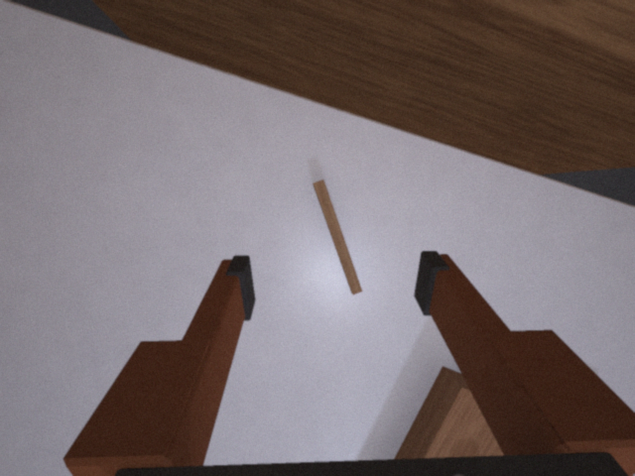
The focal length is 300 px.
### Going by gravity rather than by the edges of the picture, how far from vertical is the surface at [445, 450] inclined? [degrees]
approx. 90°

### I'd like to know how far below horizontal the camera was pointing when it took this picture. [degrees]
approx. 80°

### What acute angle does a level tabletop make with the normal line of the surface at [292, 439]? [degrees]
approx. 90°

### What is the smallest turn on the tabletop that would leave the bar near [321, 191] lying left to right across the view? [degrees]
approx. 70°

